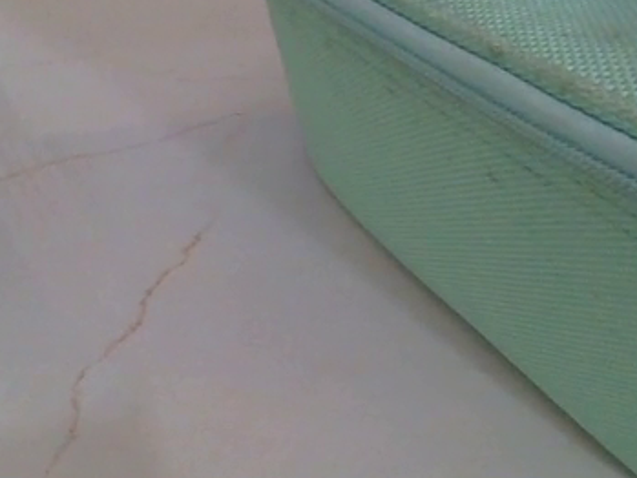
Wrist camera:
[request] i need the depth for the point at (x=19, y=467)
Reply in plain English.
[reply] The scene depth at the point at (x=19, y=467) is 0.191 m.
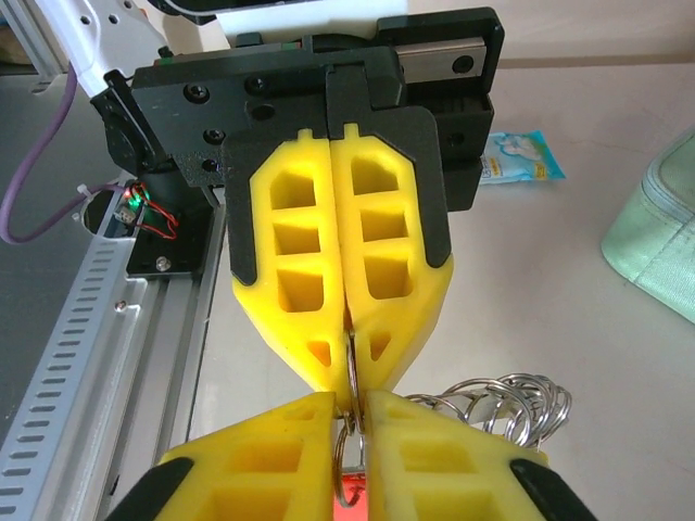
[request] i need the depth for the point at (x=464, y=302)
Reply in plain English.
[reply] The scene depth at the point at (x=464, y=302) is 0.371 m.
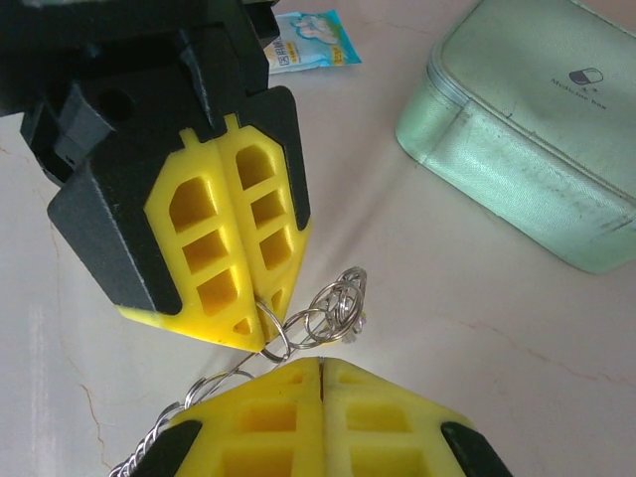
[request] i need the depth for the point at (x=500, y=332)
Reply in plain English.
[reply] The scene depth at the point at (x=500, y=332) is 0.319 m.
